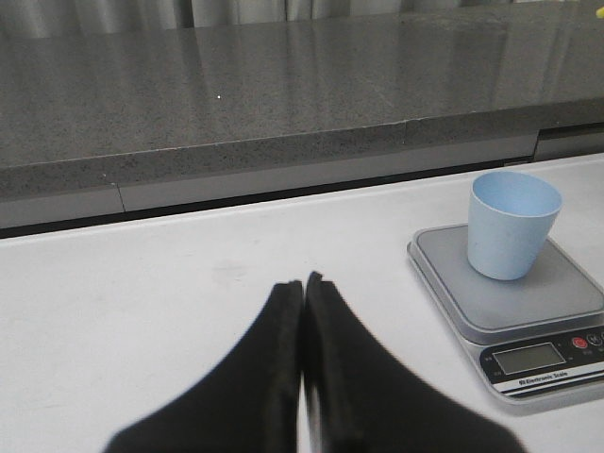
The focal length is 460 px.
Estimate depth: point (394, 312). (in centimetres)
45.7 cm
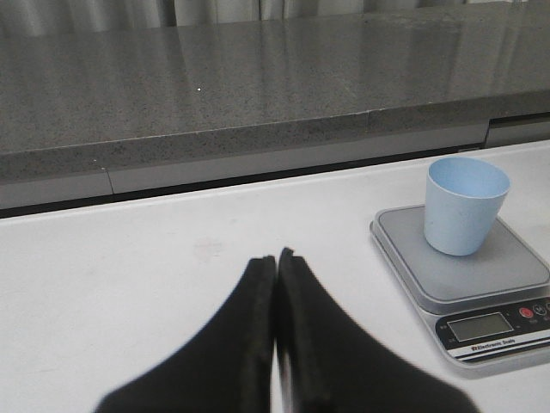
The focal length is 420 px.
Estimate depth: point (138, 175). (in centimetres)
59.2 cm
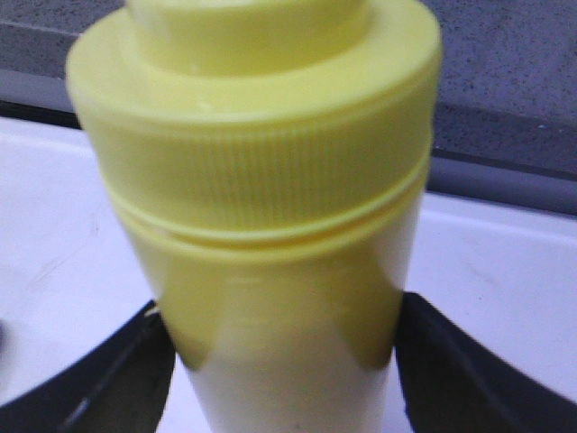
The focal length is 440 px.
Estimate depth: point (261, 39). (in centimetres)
6.2 cm
